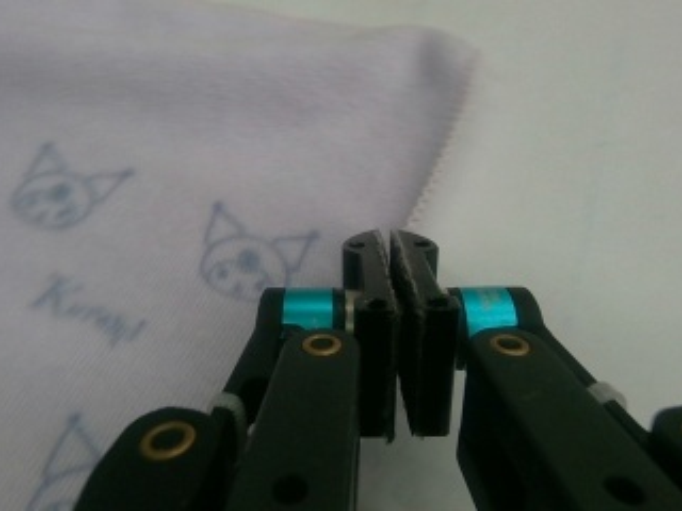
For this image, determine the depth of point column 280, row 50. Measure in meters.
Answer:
0.153
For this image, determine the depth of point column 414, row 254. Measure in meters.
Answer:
0.090
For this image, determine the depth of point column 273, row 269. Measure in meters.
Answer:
0.099
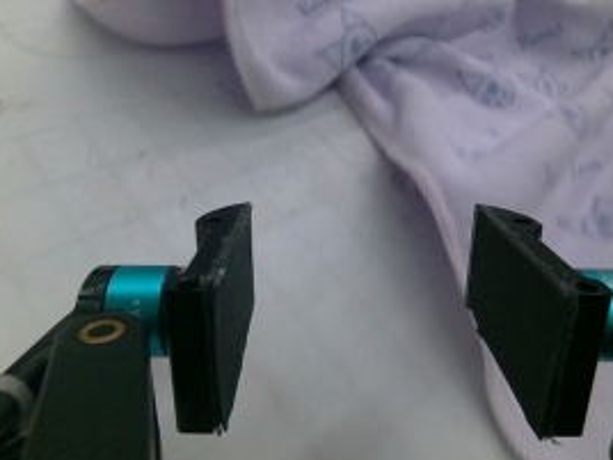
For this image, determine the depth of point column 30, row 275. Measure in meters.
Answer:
0.136
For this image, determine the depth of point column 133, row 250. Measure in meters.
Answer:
0.149
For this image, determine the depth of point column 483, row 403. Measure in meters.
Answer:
0.145
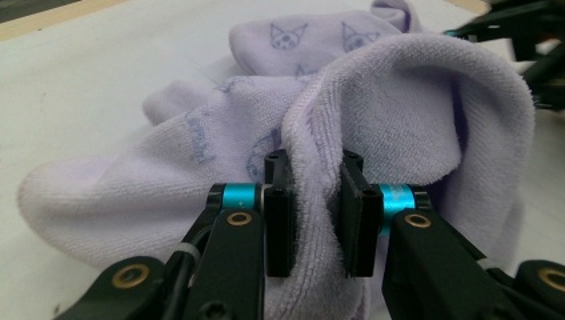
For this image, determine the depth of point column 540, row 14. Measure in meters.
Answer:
0.208
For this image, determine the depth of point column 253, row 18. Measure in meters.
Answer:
0.310
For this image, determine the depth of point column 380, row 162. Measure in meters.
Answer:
0.119
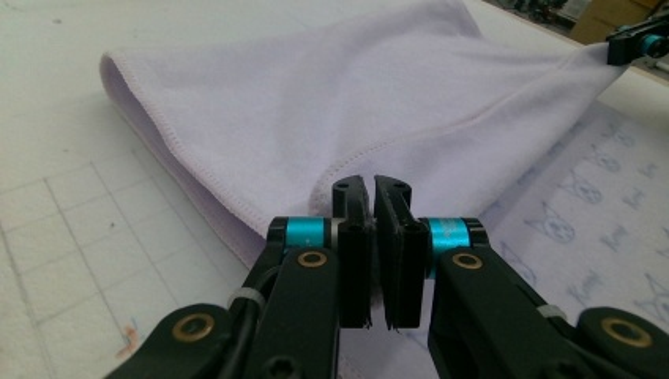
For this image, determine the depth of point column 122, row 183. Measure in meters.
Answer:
0.167
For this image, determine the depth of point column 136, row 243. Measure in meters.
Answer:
0.146
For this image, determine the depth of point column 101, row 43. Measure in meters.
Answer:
0.252
